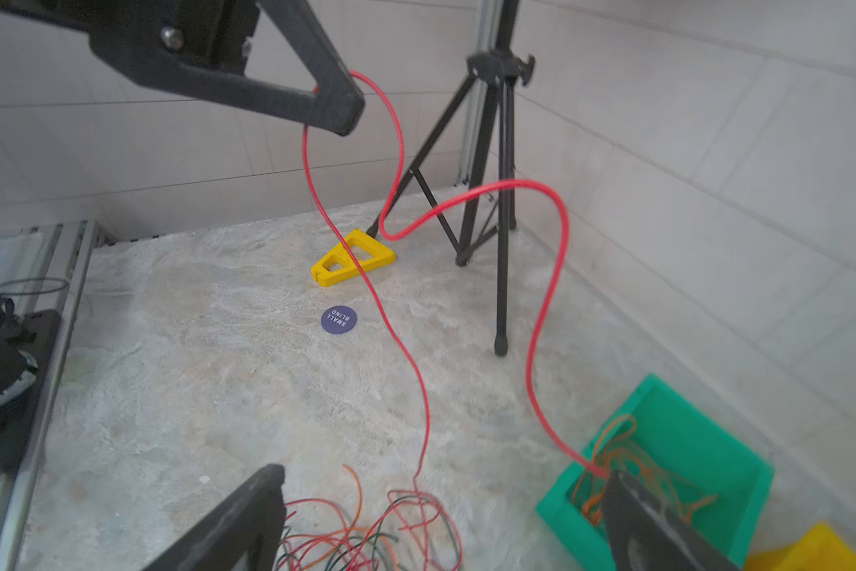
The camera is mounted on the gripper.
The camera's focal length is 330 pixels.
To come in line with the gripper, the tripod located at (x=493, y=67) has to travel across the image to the left.
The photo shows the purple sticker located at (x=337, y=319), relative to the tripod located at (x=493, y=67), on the left.
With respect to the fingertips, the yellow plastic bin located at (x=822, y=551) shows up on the right side of the frame.
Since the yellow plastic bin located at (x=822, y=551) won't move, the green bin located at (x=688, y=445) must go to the right in the image to meet it.
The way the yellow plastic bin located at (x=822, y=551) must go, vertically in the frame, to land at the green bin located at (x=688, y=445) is up.
